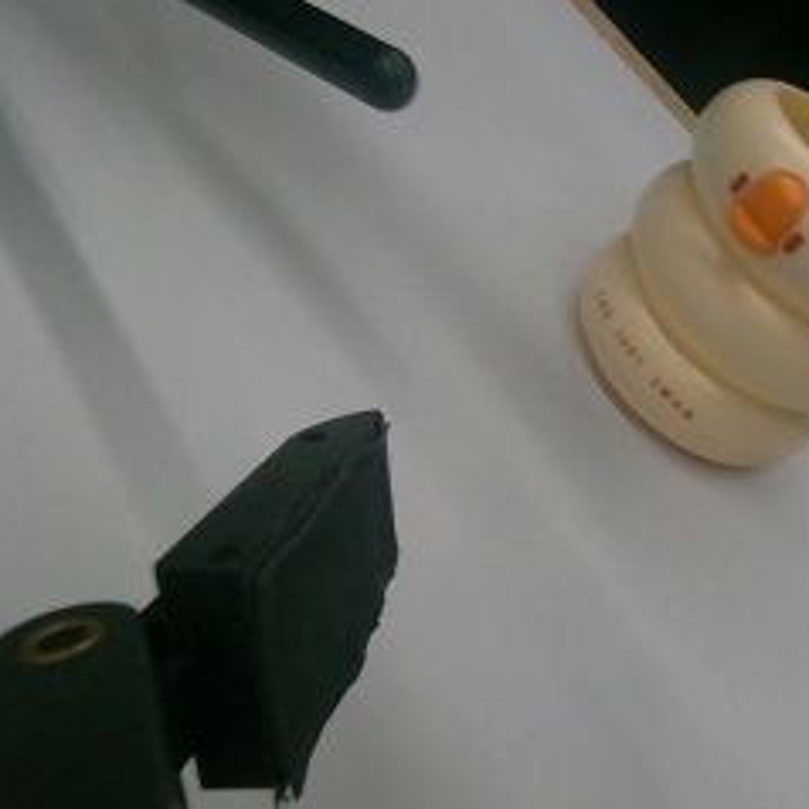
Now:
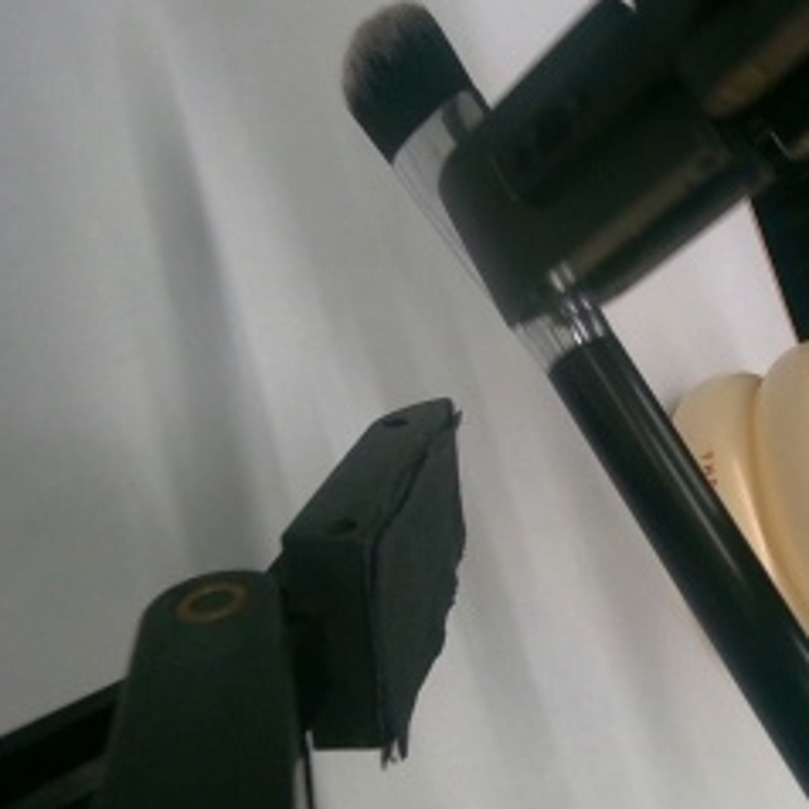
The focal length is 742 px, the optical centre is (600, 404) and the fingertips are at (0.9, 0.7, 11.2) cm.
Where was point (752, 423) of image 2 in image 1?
[638, 274]
